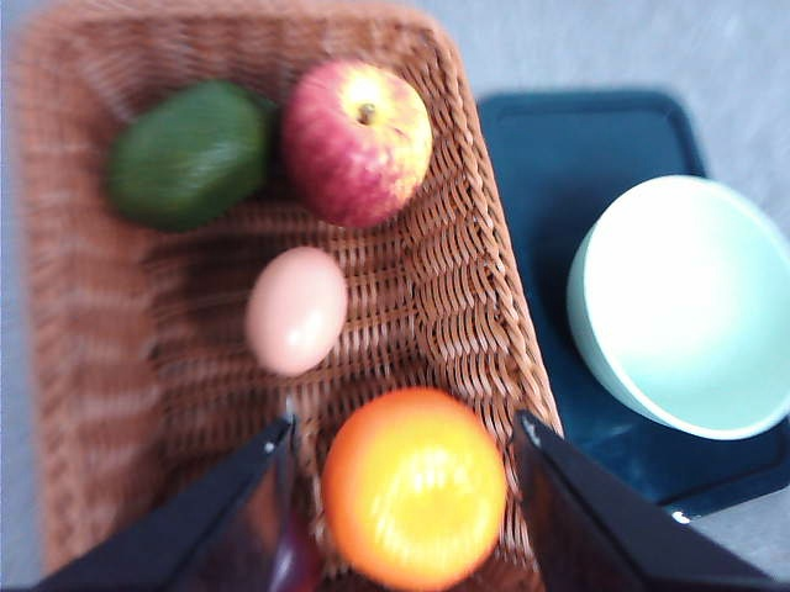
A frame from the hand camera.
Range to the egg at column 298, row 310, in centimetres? 24.5
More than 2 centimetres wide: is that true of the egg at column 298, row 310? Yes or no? yes
